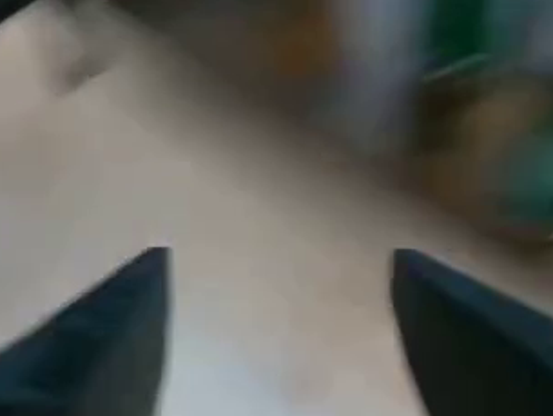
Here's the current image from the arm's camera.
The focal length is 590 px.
Tell me if the surface at column 131, row 86 is farther away than the surface at column 254, row 266. Reply YES or NO. -> YES
closest to cam between the surface at column 343, row 366 and the surface at column 122, row 184? -> surface at column 343, row 366
Does the surface at column 147, row 17 lie beyond 0.2 meters of the camera? Reply YES or NO. -> YES
What's the depth to the surface at column 528, row 324? (Unit: m) Just the number. -> 0.078
Tell me the distance from the viewpoint to the surface at column 80, row 169. (Unit: m) Just the number. -> 0.434
